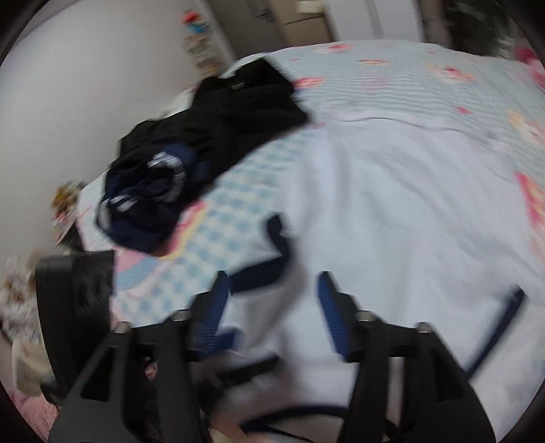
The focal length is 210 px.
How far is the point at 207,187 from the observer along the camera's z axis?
1.047 feet

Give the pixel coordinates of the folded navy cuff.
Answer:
[269,269]

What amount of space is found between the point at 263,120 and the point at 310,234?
9.01 inches

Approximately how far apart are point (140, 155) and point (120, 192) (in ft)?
0.531

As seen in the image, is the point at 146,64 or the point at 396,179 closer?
the point at 396,179

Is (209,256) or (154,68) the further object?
(154,68)

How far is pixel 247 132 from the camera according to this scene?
0.337 m

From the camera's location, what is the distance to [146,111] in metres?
1.536

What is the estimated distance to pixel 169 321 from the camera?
7.2 cm

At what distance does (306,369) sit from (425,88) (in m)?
0.608

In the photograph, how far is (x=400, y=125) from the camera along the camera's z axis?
279 mm

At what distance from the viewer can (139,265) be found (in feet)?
0.789

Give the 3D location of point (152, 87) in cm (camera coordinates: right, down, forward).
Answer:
(-117.3, -132.7, 150.5)

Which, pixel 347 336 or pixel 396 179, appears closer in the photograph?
pixel 347 336

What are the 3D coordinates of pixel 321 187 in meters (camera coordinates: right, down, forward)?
(0.061, -0.040, 0.247)

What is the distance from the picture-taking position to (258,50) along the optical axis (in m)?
2.061

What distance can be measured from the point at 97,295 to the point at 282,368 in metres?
0.147

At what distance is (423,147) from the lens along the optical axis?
0.233 meters
